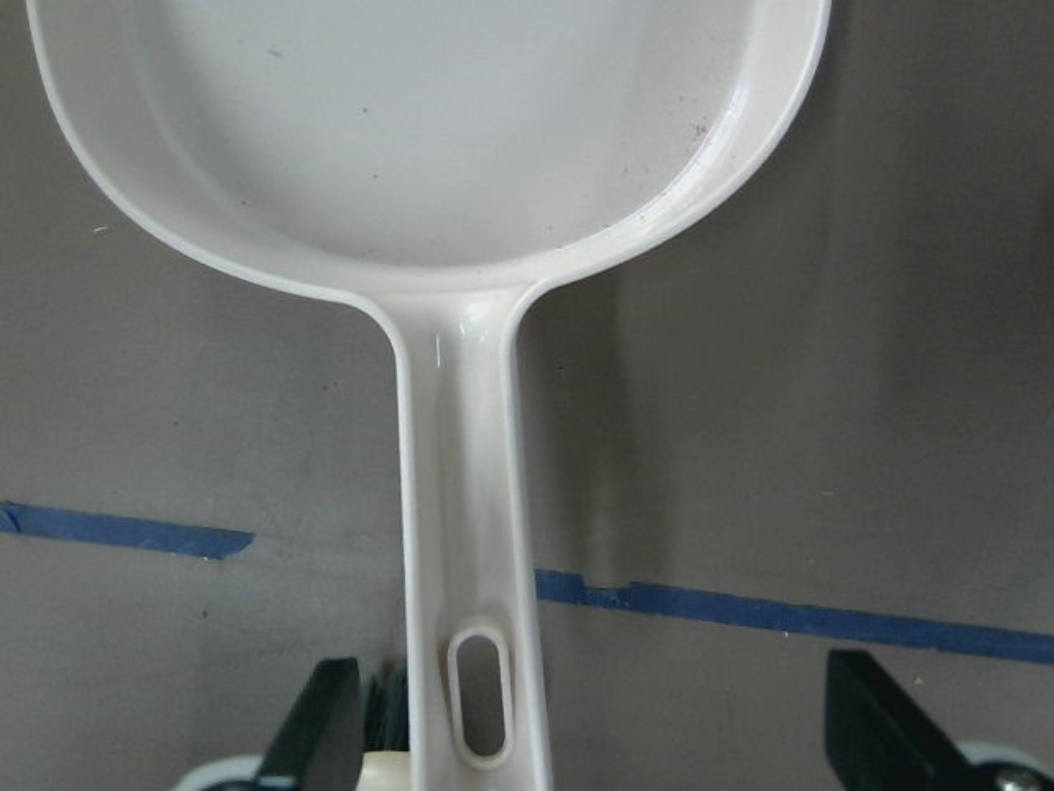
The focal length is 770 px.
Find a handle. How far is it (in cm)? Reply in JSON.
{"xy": [455, 597], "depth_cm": 18.2}
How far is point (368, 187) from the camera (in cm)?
25.0
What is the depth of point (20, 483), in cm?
25.7
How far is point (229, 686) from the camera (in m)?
0.259
